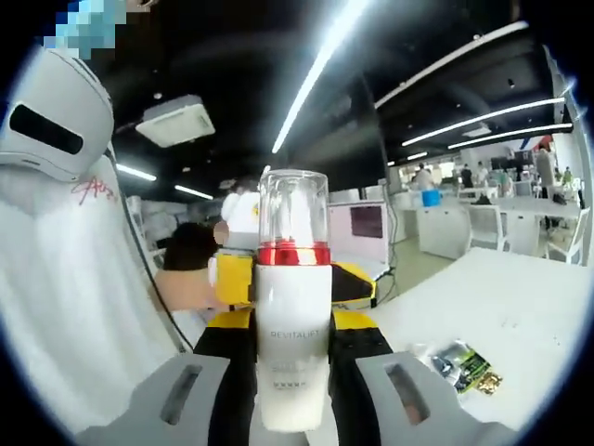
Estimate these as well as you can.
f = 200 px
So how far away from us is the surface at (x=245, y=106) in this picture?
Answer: 2407 mm
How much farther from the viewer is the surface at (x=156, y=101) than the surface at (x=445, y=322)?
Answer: 1281 mm
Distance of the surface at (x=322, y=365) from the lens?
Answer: 84 mm
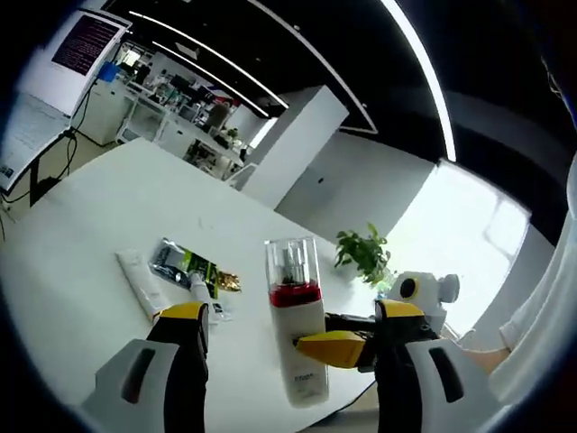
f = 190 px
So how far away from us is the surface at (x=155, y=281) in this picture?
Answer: 257 mm
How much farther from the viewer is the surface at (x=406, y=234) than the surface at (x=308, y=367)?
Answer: 2157 mm
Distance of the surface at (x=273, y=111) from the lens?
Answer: 4853 mm
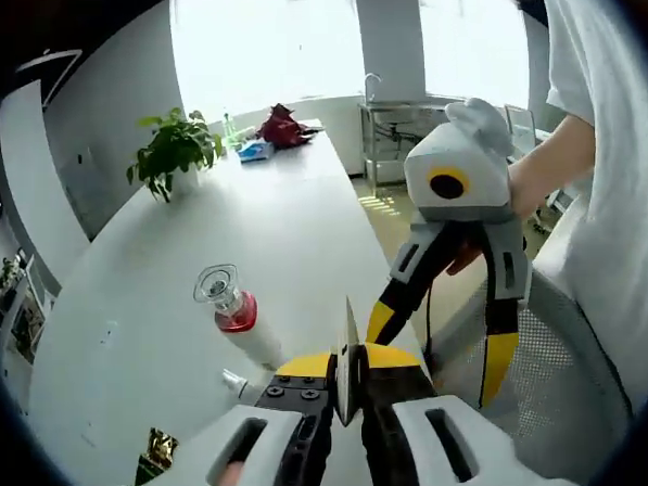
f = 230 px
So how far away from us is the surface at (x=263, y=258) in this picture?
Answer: 429 mm
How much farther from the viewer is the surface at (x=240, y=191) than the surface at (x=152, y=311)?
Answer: 346 mm
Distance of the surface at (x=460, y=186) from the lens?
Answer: 125 mm
